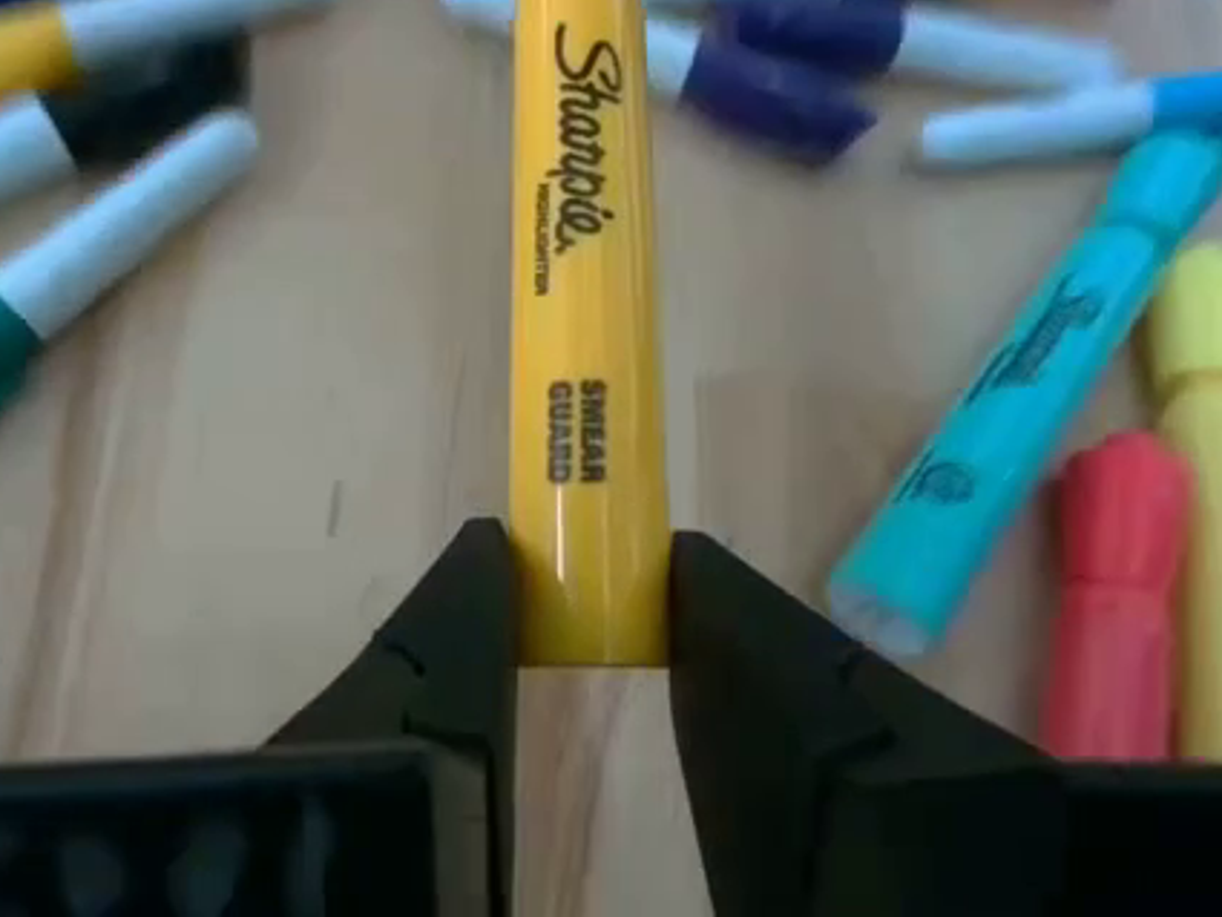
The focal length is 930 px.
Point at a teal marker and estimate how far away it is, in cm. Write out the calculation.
Location: (915, 559)
Edge pixels: (993, 358), (1075, 410)
Size in pixels = sqrt((1075 - 993)^2 + (410 - 358)^2) = 97 px
True size: about 1.5 cm
Distance = focal length * true size / size in pixels = 930 * 1.5 / 97 = 14.4 cm
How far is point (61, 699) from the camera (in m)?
0.129
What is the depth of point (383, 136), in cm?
16.9
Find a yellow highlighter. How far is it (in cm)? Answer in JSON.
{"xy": [587, 490], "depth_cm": 9.4}
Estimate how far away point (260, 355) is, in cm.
15.1
